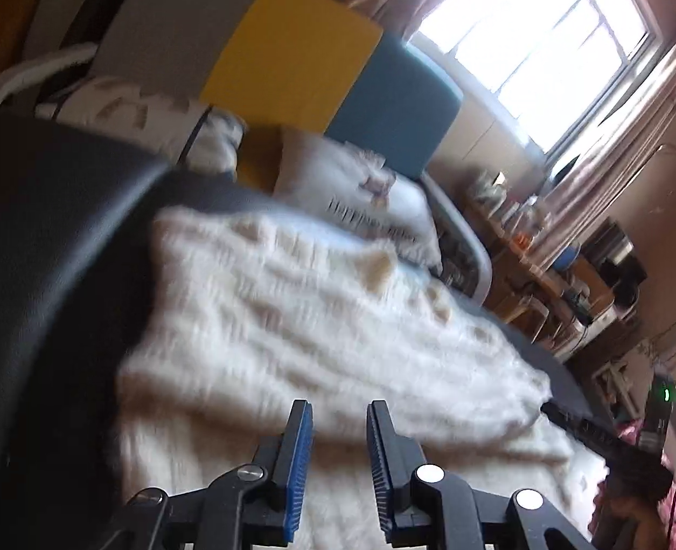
camera-to-surface at x=553, y=345 distance	167.8cm.
range to the surface at x=504, y=206	132.6cm.
depth of the surface at x=248, y=208	32.9cm.
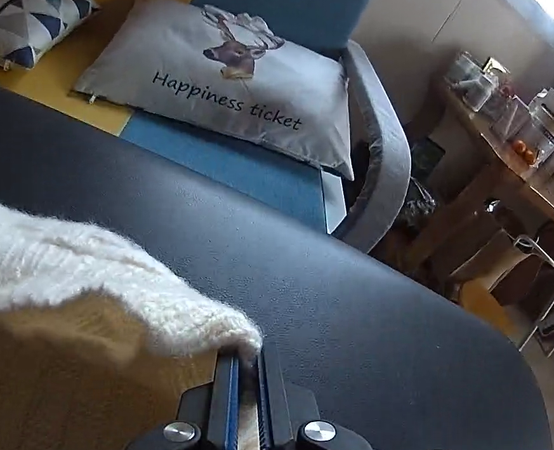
camera-to-surface at x=281, y=180 distance	67.9cm.
range to the surface at x=497, y=434	26.2cm.
depth of the surface at x=277, y=92	68.4cm.
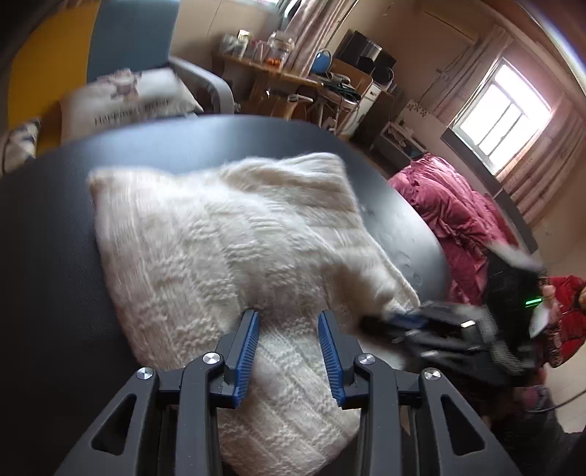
camera-to-surface at x=115, y=255 distance	11.7cm.
range to the surface at x=232, y=135	34.7cm.
depth of the surface at x=343, y=136	192.2cm.
